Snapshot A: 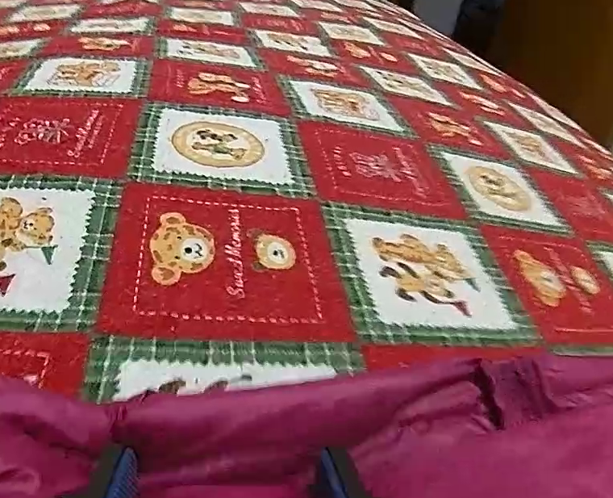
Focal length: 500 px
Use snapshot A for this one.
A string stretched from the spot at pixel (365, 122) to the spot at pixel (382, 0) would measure 78.0 cm.
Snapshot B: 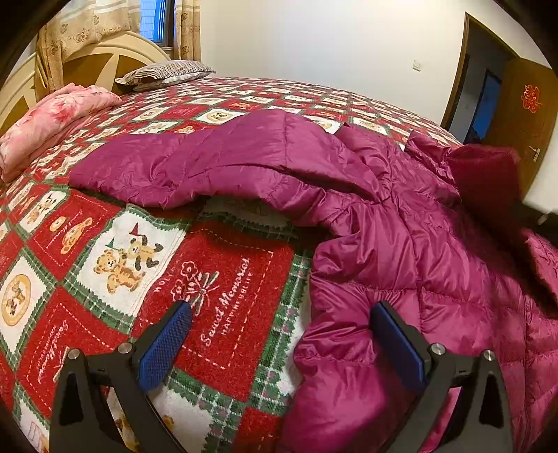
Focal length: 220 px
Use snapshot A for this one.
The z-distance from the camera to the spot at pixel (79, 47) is 34.7 cm.
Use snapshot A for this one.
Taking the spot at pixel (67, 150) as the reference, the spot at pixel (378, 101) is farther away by 15.1 cm.
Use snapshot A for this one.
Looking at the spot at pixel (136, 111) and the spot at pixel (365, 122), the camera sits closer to the spot at pixel (136, 111).
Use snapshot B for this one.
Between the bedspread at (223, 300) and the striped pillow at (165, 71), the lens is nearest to the bedspread.
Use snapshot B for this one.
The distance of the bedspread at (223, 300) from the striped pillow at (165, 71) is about 123.7 cm.
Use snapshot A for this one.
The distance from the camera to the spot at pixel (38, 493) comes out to 8.7 cm.
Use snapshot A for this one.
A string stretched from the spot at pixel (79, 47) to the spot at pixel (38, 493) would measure 35.8 cm.
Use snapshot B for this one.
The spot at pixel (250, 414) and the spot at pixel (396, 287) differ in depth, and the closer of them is the spot at pixel (250, 414).
